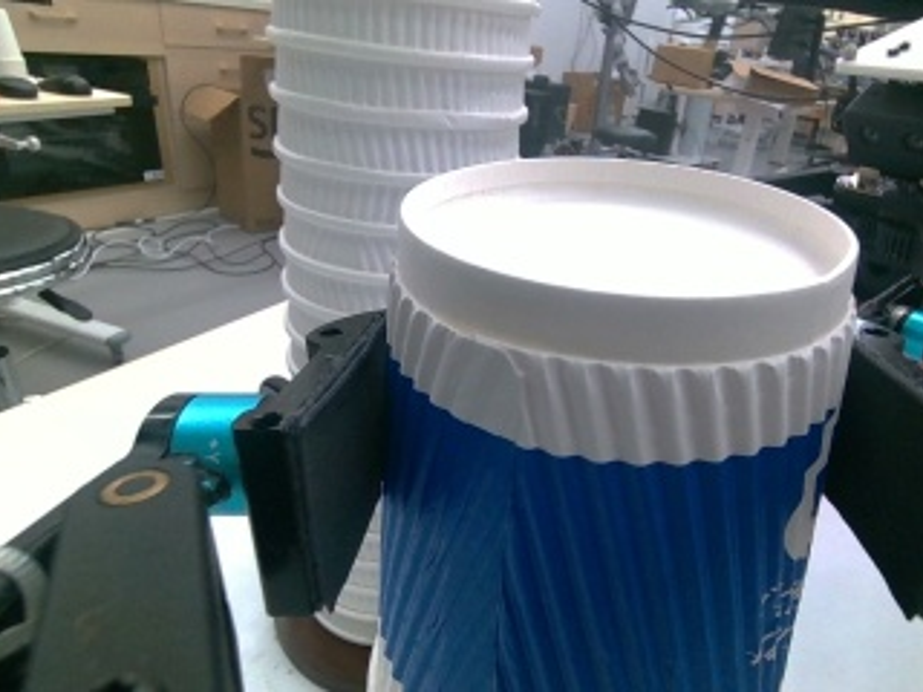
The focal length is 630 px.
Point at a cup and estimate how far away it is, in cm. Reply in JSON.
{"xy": [607, 433], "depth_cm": 6.6}
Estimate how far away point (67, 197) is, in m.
2.23
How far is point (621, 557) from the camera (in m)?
0.07
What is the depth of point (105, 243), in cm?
221.5
